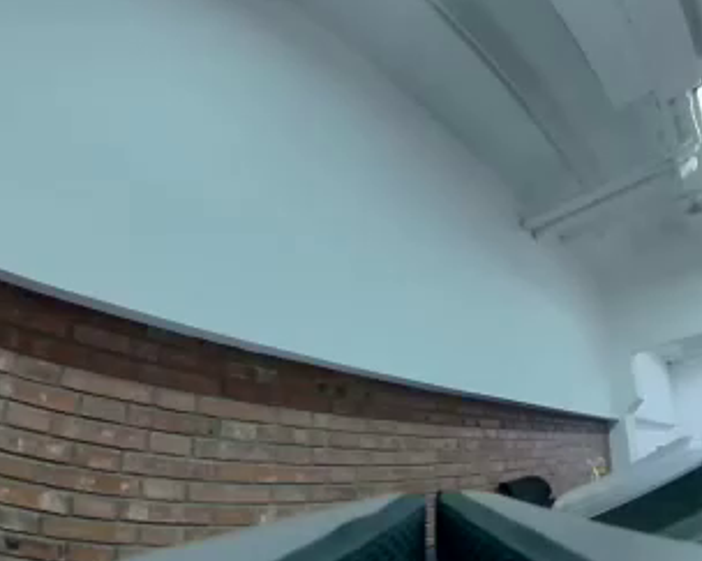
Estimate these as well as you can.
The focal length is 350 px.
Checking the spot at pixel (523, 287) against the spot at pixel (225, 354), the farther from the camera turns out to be the spot at pixel (523, 287).
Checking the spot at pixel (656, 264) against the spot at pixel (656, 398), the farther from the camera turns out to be the spot at pixel (656, 398).
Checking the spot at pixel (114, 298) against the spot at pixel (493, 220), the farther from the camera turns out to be the spot at pixel (493, 220).
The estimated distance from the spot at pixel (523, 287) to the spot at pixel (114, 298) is two hundred two centimetres.
